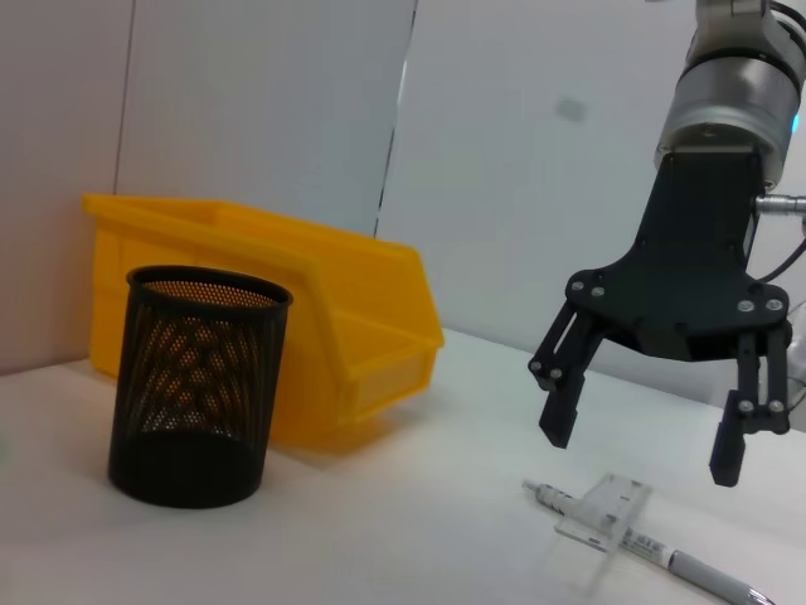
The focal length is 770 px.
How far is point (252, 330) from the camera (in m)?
0.366
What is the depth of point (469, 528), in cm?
41.0
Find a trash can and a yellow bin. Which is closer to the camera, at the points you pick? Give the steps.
Trash can: at (205, 328), depth ≈ 35.6 cm
Yellow bin: at (365, 333), depth ≈ 56.2 cm
Depths: 35.6 < 56.2
Closer: trash can
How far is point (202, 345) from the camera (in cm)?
36.0
